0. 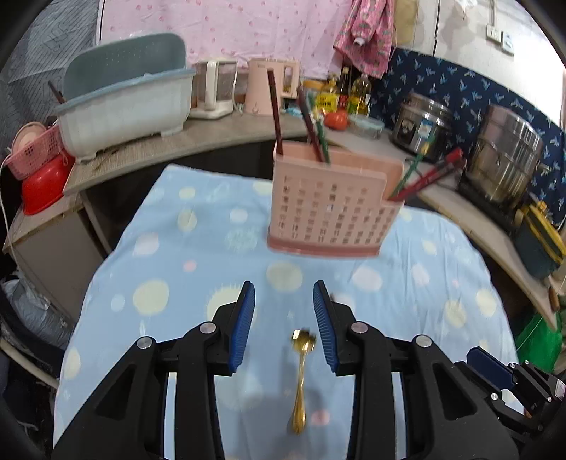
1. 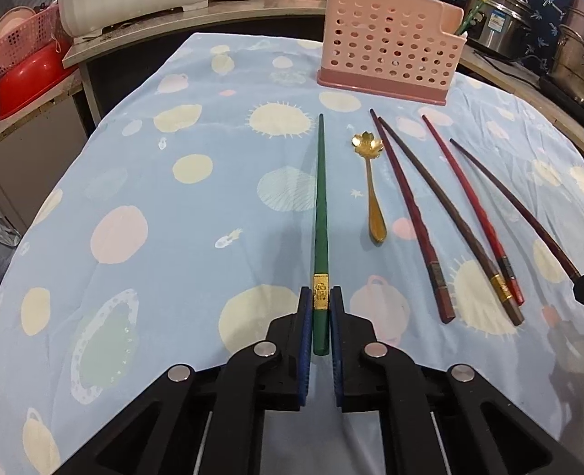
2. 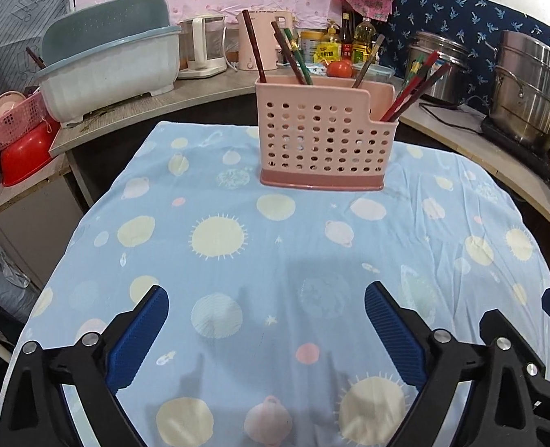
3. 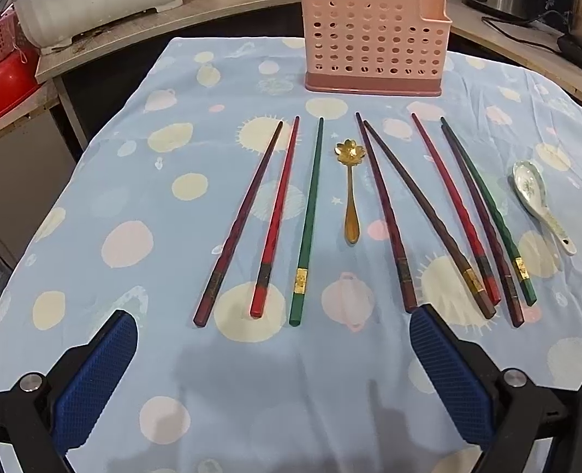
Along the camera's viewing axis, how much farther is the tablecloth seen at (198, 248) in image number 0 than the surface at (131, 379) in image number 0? About 0.258 m.
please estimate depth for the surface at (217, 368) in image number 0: About 0.064 m.
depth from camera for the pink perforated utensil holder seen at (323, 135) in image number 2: About 0.295 m.
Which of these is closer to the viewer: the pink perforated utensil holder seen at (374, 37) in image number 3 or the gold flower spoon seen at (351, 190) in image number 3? The gold flower spoon.
